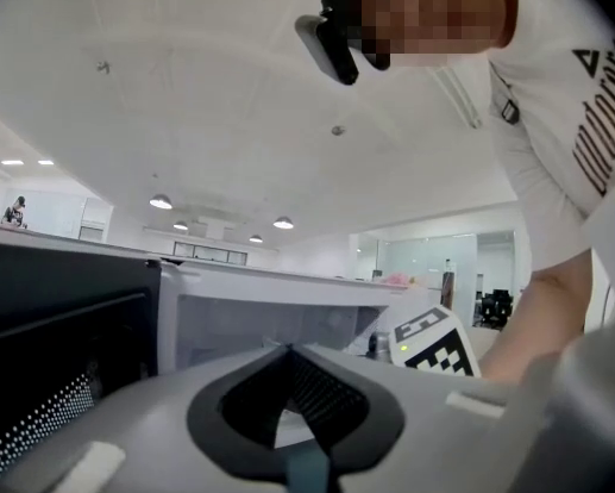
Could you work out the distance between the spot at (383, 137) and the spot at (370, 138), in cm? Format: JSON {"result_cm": 23.6}
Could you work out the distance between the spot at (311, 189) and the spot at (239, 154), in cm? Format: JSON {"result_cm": 210.8}
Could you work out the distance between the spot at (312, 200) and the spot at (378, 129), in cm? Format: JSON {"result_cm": 295.7}
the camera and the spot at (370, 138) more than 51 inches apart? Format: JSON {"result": true}
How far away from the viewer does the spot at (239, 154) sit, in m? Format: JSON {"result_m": 3.625}
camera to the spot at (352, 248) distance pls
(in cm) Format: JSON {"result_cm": 474.9}
